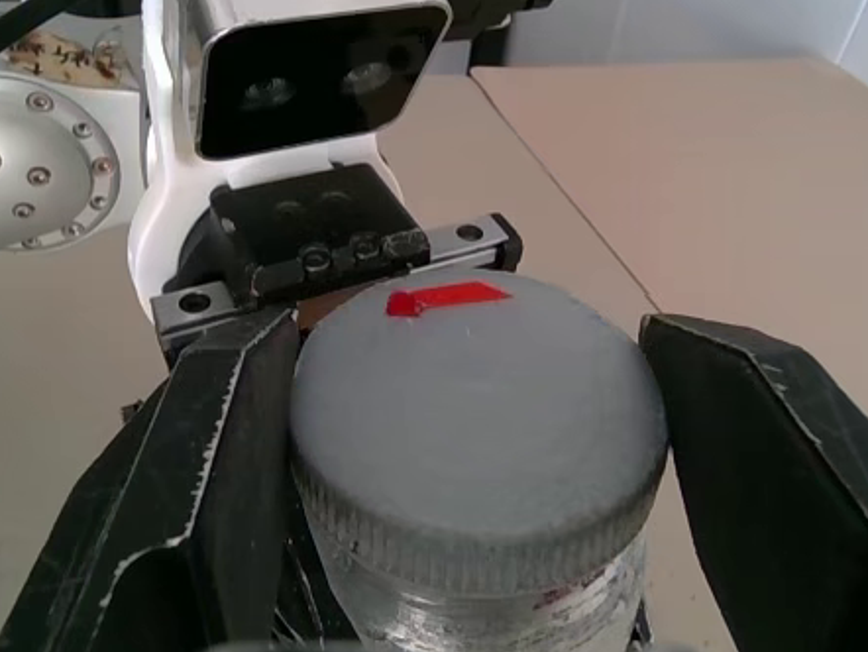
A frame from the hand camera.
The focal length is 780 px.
the lid grip opening ... 4.3 cm
depth at the lid ... 9.3 cm
